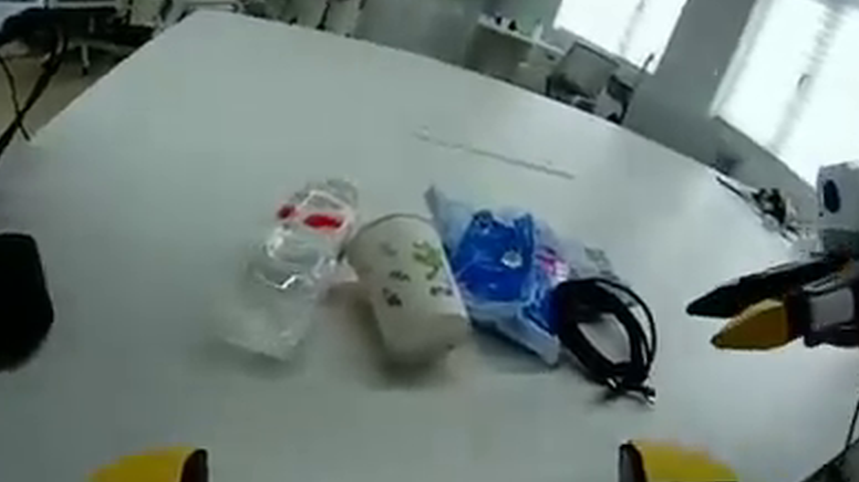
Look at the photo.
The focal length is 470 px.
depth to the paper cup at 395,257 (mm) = 293
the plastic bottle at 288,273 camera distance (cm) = 27.7
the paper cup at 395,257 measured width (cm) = 5.4
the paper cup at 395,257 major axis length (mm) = 96
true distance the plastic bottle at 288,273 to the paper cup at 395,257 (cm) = 6.7
